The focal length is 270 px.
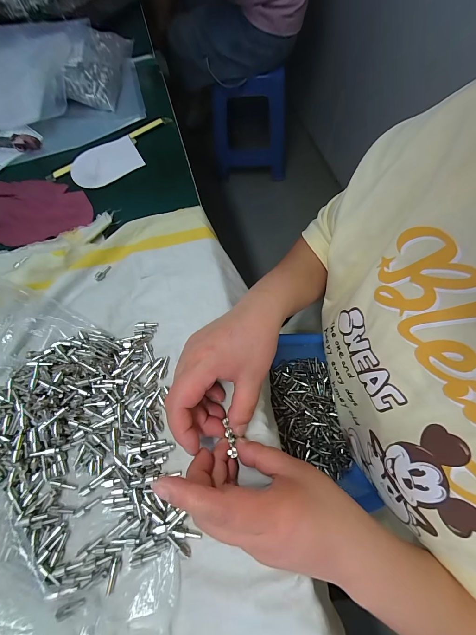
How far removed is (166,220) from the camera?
0.343m

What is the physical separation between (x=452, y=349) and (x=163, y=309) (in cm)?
25.2

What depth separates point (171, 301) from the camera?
30.0 cm

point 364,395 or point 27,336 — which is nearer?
point 364,395

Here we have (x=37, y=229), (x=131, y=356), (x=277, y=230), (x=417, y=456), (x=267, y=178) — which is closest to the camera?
(x=417, y=456)

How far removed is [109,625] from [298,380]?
0.296 metres

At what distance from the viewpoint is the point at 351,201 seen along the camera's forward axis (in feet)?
0.795

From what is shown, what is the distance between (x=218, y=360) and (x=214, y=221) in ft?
5.481

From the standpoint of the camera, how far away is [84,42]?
448 mm

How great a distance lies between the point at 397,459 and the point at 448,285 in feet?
0.444

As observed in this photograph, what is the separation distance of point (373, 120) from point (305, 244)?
1611 millimetres

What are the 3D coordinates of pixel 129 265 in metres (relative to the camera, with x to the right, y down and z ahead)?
(-0.128, -0.061, 0.321)

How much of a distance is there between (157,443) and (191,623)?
0.122 metres

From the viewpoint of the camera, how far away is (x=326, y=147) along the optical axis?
1.516 m

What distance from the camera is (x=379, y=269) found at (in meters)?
0.228

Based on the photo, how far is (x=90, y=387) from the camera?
0.260 metres

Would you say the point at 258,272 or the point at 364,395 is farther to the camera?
the point at 258,272

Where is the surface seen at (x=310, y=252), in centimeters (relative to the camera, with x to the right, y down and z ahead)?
(8.5, -7.6, 32.3)

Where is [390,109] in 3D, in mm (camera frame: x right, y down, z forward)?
(794, -1089, 1431)

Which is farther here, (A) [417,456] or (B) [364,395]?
(B) [364,395]

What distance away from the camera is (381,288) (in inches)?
8.93

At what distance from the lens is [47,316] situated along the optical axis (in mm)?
285

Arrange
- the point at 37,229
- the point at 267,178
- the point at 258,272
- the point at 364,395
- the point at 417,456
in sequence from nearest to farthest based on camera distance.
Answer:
the point at 417,456
the point at 364,395
the point at 37,229
the point at 267,178
the point at 258,272
